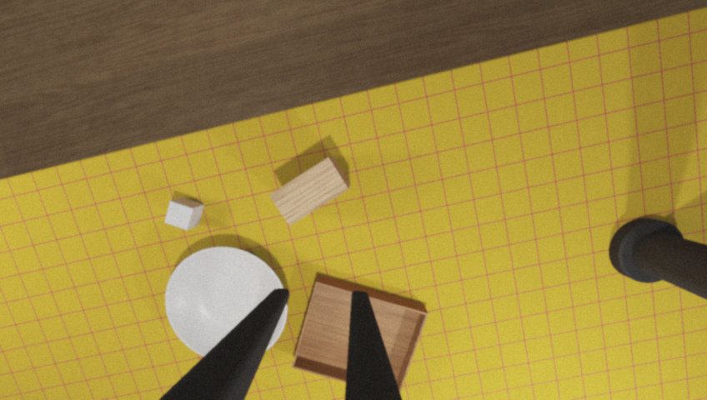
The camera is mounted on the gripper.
Q1. Compare the block located at (x=310, y=190) and the block located at (x=184, y=213): which is nearer the fingertips? Answer in JSON.
A1. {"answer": "block located at (x=310, y=190)"}

Q2. how far should the hand go to the side and up or down to be in front of pixel (x=513, y=130)
Report lengths in cm. Answer in JSON. Positive means right and up.
A2. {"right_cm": 22.7, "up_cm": 9.7}

Q3. Relative to the TCP, is the bowl located at (x=217, y=295) off to the right? Answer in JSON.
A3. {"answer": false}

Q4. From fingertips to the tray located at (x=333, y=329), what's the distance, in cm? Answer in JSON.
A4. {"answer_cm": 35.7}

